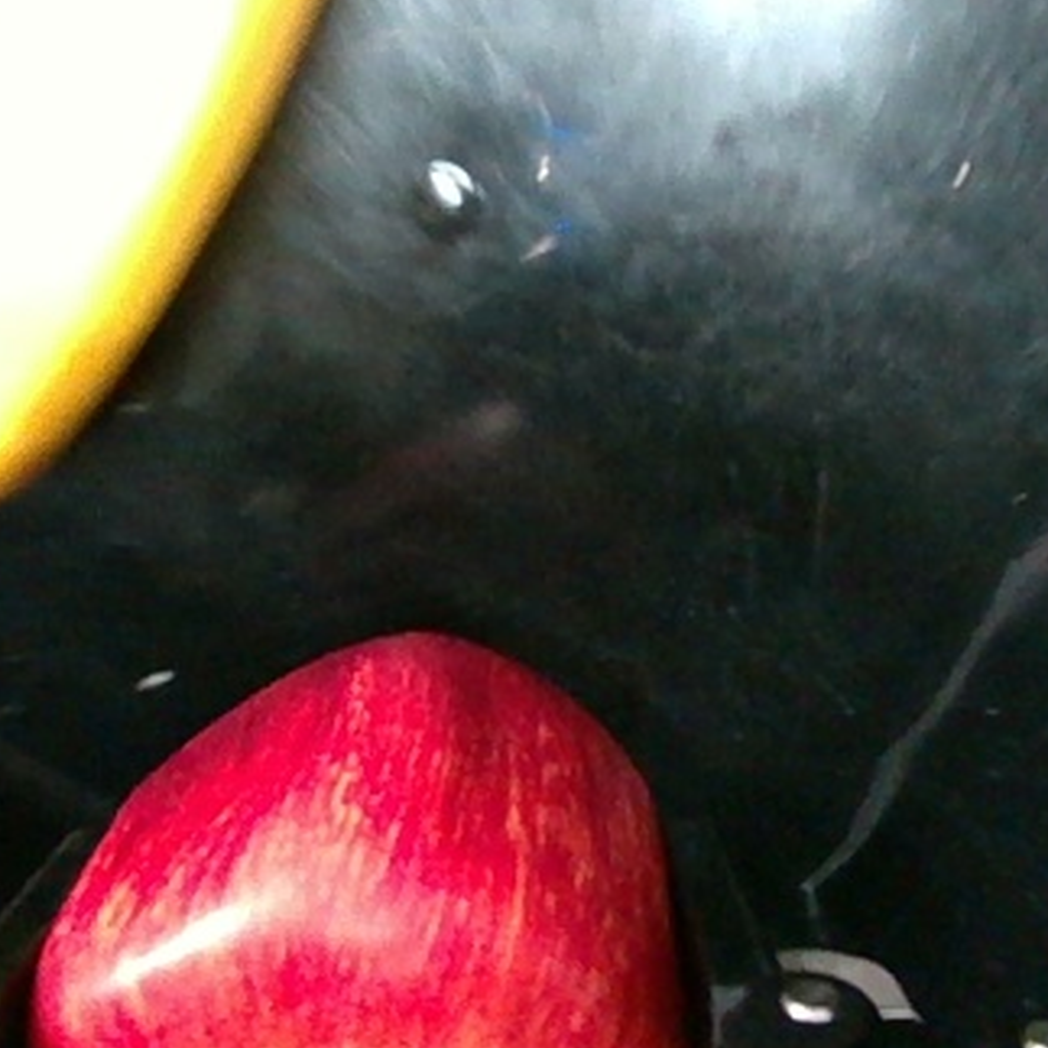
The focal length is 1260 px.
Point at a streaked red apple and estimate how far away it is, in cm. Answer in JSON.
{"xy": [355, 893], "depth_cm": 10.9}
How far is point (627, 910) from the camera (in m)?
0.119
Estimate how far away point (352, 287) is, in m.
0.177
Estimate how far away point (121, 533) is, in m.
0.189
